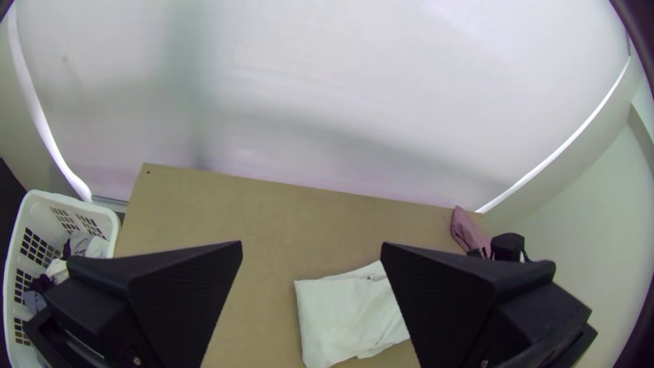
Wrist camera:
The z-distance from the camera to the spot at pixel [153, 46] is 0.289 metres.
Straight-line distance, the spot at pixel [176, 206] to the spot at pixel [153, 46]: 0.329 metres.
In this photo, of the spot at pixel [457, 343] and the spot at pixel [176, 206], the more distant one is the spot at pixel [176, 206].
